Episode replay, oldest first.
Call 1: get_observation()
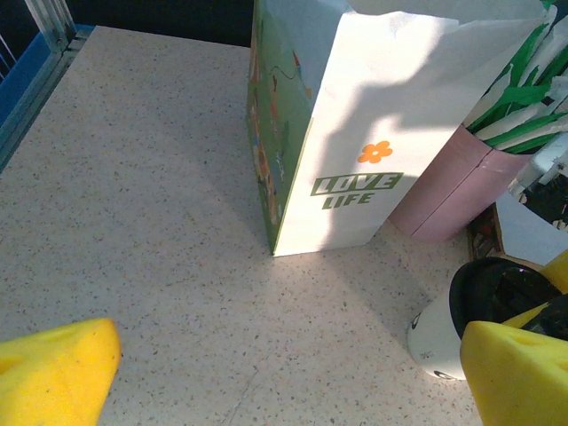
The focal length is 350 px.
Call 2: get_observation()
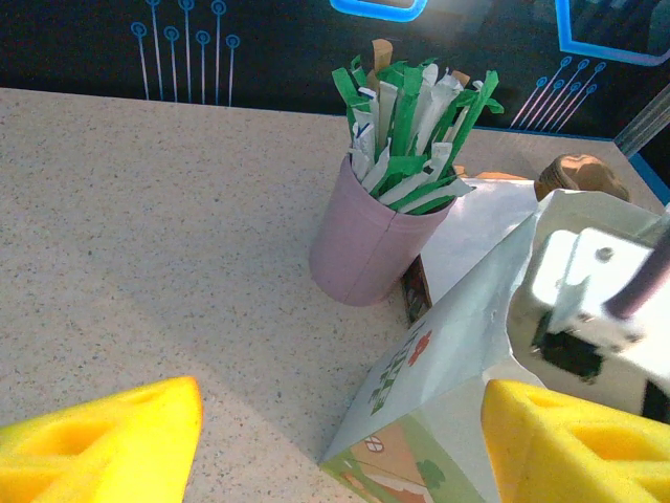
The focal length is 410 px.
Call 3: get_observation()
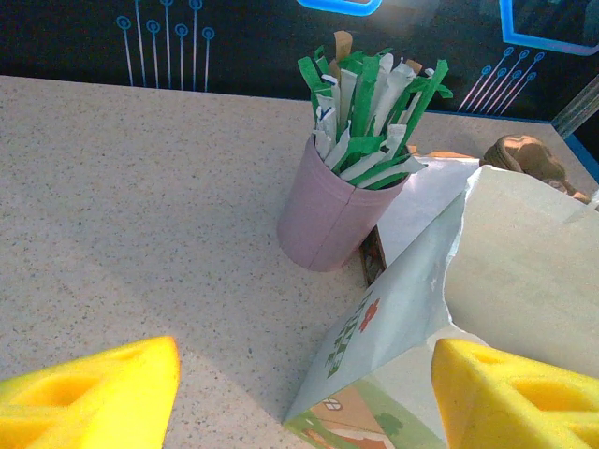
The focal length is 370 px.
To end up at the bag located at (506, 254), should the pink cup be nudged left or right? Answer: right
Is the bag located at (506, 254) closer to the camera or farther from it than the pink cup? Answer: closer
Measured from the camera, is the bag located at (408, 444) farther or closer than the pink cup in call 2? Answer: closer
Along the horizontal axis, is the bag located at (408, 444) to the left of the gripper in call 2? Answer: no
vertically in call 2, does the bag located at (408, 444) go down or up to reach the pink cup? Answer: up
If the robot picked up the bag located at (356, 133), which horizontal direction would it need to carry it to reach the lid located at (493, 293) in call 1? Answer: right
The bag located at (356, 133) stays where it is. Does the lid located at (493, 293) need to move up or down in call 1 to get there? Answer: up
